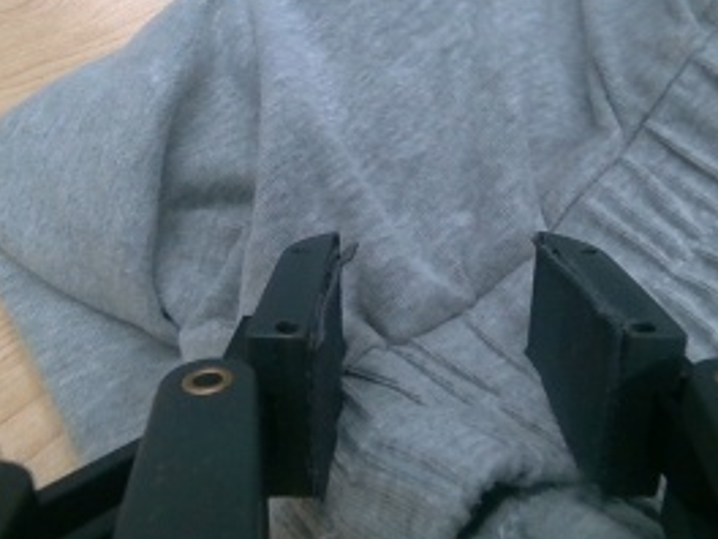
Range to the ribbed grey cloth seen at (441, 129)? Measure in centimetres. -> 13.5 centimetres.
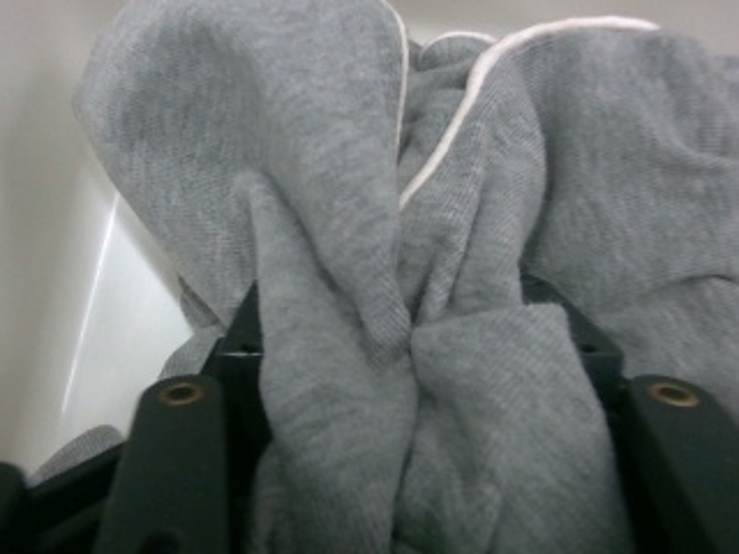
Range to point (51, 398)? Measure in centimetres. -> 12.8 centimetres.
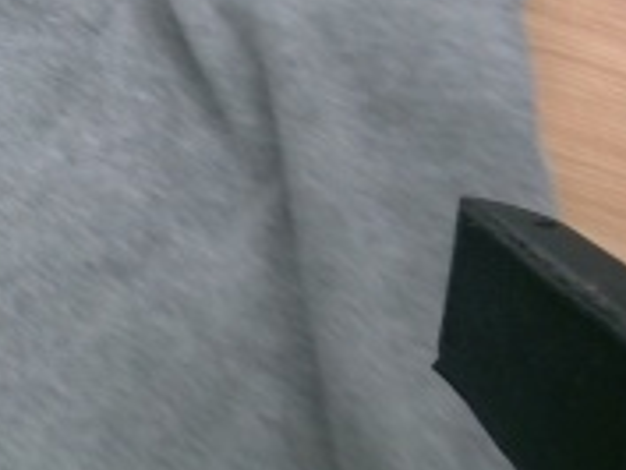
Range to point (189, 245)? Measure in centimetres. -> 17.3 centimetres.
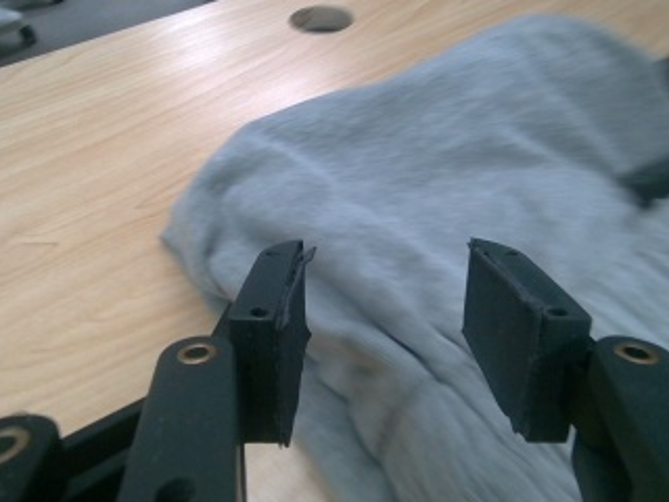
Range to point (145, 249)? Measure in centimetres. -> 20.3 centimetres.
